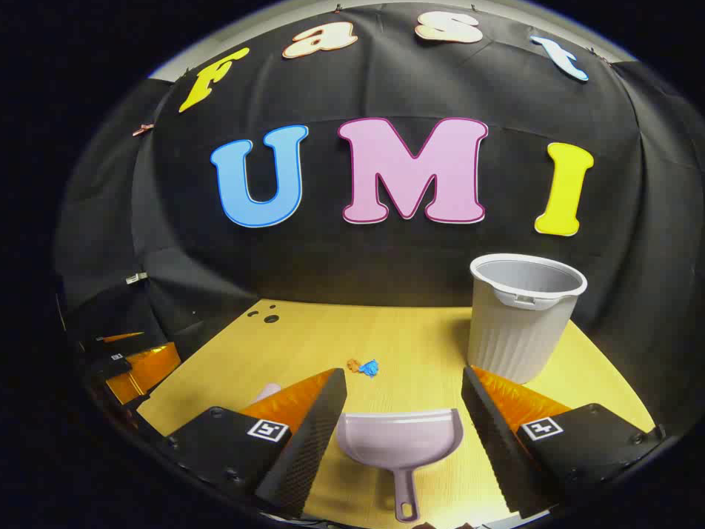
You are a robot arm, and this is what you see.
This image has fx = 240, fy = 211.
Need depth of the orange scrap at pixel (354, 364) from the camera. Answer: 49.3 cm
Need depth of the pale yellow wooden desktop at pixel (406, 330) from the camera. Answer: 62.2 cm
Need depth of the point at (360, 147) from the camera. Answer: 53.4 cm
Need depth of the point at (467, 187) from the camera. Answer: 52.2 cm
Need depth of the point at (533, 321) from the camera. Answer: 27.2 cm
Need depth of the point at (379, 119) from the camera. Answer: 48.7 cm
